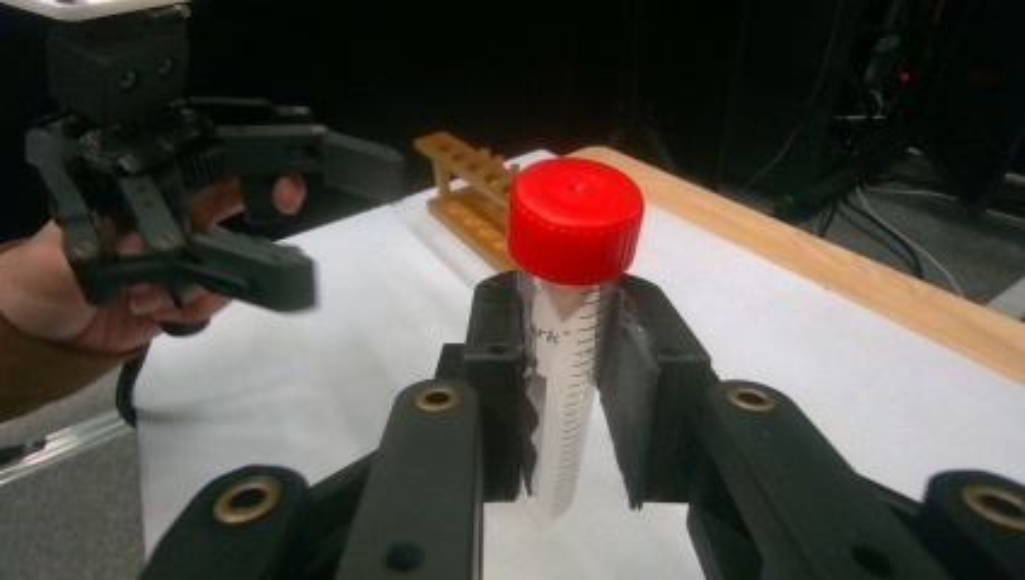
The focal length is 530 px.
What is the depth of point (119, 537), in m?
1.015
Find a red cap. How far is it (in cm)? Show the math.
Location: (574, 199)
Edge pixels: (508, 221), (639, 221)
Size in the image = 639 − 508 = 131 px
Physical size ≈ 1.9 cm
Distance from the camera = focal length × physical size / size in the image = 530 × 1.9 / 131 = 7.7 cm
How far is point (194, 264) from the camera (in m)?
0.178
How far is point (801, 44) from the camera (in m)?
1.294
